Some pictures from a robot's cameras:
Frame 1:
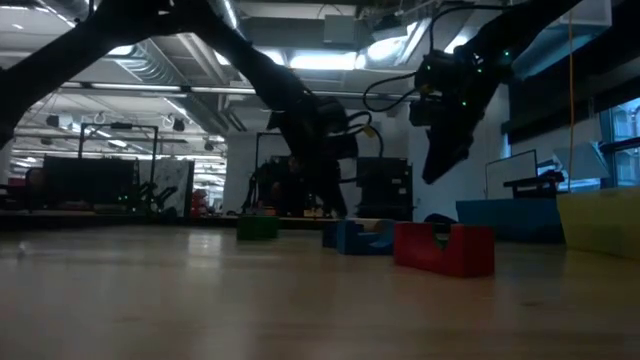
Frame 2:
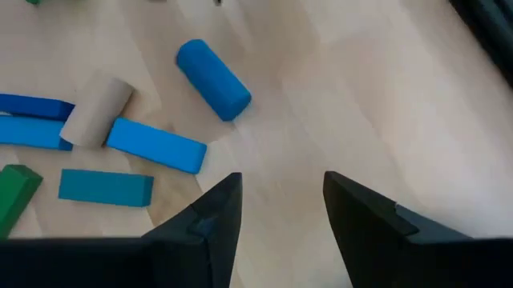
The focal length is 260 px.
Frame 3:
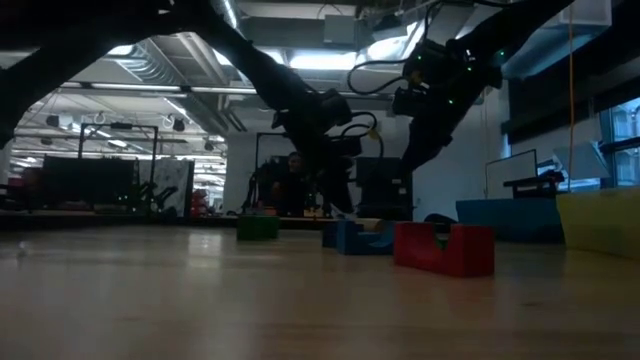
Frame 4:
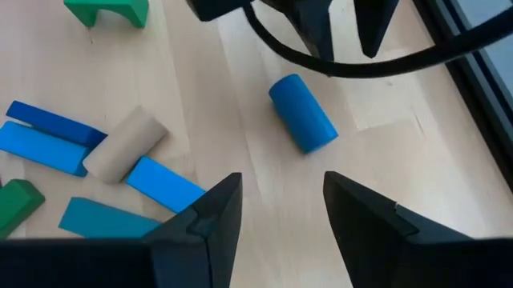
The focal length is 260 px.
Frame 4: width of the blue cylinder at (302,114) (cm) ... 3.1
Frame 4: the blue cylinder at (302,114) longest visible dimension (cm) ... 6.3
